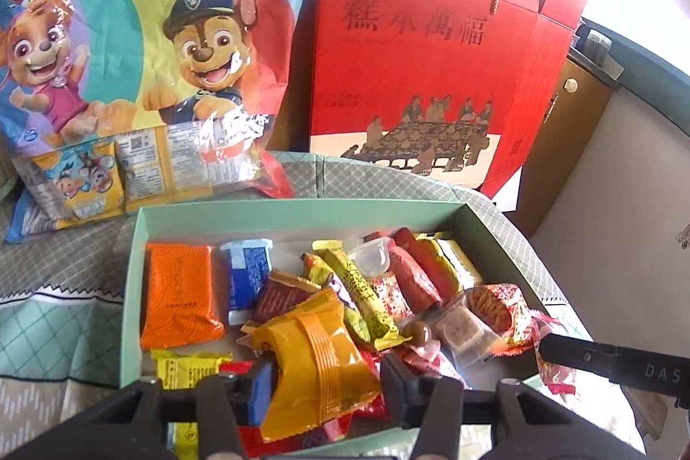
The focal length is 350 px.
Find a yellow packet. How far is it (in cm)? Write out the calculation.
Position in the image: (324, 378)
Endpoints: (278, 316), (326, 421)
Span in the image = sqrt((326 - 278)^2 + (421 - 316)^2) = 115 px
Real span ≈ 4.9 cm
Distance = focal length * real span / span in the image = 350 * 4.9 / 115 = 14.9 cm
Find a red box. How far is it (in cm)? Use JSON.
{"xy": [443, 37], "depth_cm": 37.8}
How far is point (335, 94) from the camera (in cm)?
41.7
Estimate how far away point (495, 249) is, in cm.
37.2
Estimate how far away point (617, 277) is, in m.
0.97
